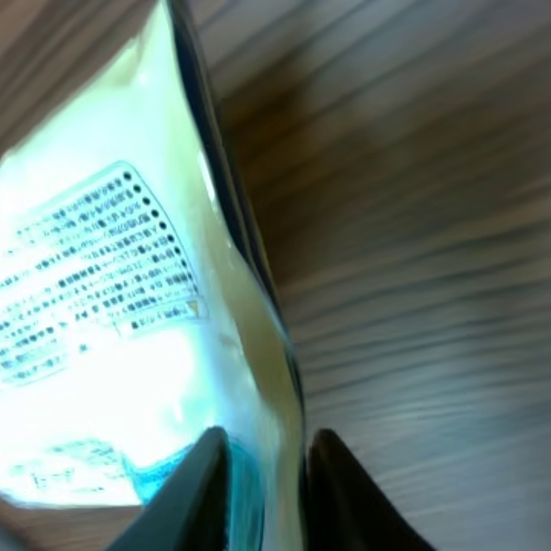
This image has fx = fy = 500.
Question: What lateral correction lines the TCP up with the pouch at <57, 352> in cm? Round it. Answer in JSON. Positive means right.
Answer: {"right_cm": -7}

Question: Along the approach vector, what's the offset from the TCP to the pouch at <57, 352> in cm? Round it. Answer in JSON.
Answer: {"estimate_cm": 6}

